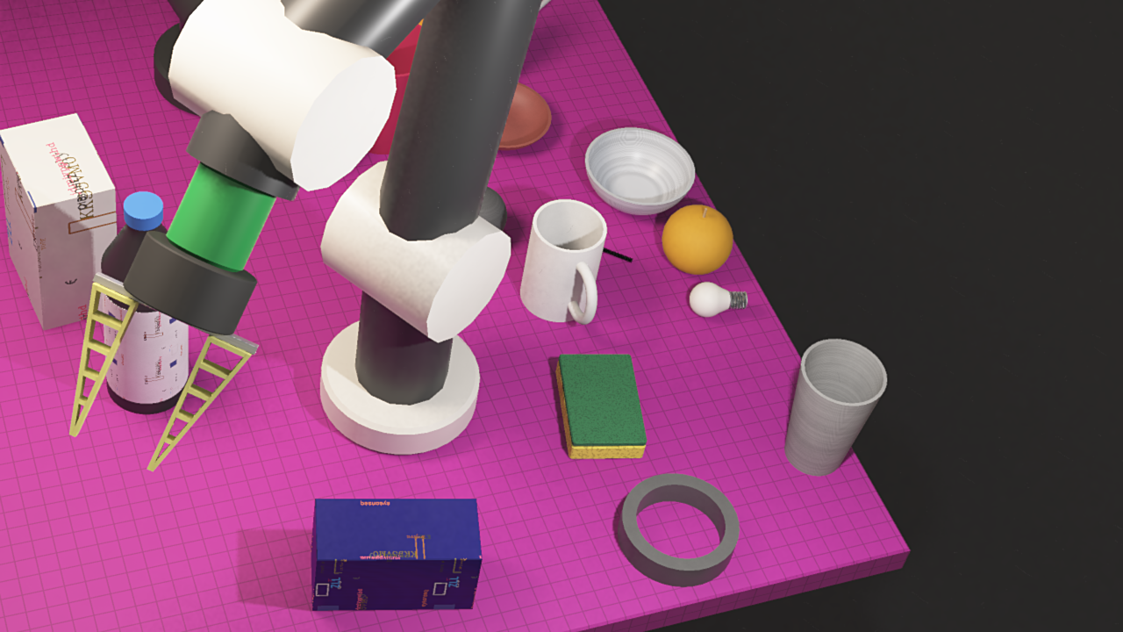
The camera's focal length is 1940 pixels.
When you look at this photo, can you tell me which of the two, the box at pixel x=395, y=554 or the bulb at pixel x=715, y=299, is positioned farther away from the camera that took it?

bulb

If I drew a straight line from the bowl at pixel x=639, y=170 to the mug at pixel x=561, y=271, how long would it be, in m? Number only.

0.23

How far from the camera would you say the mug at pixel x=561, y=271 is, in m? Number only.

1.74

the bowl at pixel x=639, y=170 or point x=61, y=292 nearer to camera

point x=61, y=292

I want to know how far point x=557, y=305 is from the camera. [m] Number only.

1.77

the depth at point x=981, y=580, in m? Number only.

2.75

